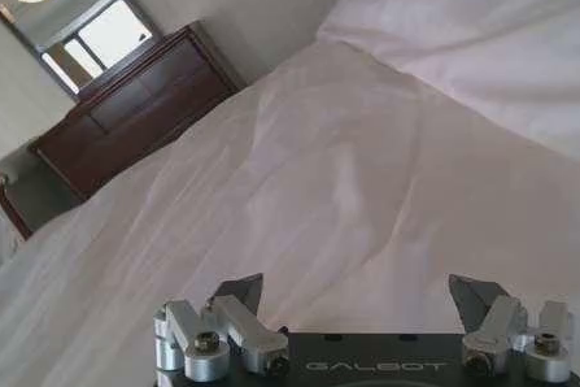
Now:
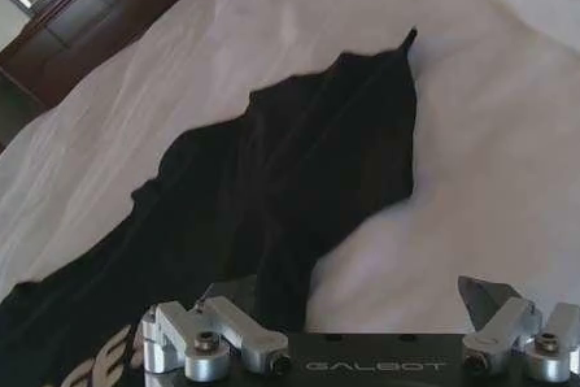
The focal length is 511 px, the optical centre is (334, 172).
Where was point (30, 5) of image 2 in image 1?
[78, 91]
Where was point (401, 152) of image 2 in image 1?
out of view
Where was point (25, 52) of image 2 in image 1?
[65, 137]
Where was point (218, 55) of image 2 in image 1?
[252, 203]
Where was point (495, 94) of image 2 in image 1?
out of view
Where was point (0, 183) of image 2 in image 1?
out of view
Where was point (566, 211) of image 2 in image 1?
out of view
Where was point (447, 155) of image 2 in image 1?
out of view
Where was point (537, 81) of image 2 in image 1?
out of view
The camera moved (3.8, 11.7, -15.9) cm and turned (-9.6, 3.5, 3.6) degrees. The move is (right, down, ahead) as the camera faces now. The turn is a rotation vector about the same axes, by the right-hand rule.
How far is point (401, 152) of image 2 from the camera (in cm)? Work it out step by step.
Same point in image 1: out of view, so can't triangulate
Depth by eye ≈ 31.6 cm
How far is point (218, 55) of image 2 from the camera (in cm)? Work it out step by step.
Same point in image 1: (252, 203)
Lens distortion: small
With the camera's turn undone = (252, 203) rotated by (9.6, -3.5, -3.6) degrees = (219, 123)
Parallax in y = 123 - 55 = 68 px
Pixels from centre = 123 - 172 = -49 px
Depth = (focal length * move down - pixels from centre * move ahead) / parallax = (511 * 11.7 - (-49) * (-15.9)) / 68 = (5978.7 - 779.1) / 68 = 5199.6 / 68 = 76.5 cm
